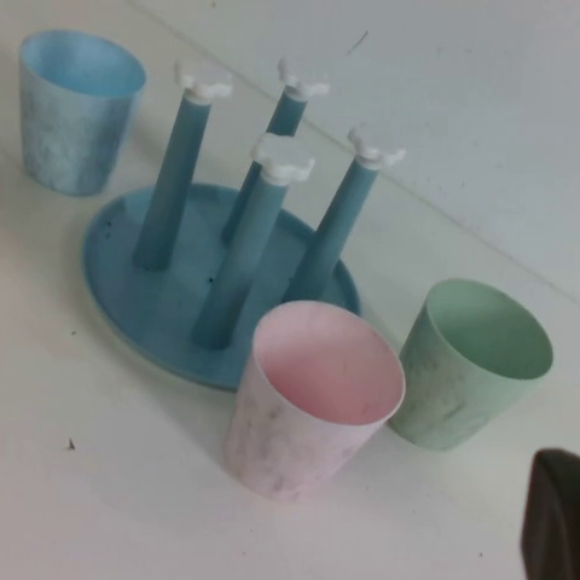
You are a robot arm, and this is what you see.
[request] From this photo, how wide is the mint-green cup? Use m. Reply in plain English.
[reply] It measures about 0.068 m.
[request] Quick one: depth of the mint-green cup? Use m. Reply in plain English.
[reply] Maybe 0.459 m.
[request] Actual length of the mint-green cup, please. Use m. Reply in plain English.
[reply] I make the mint-green cup about 0.104 m.
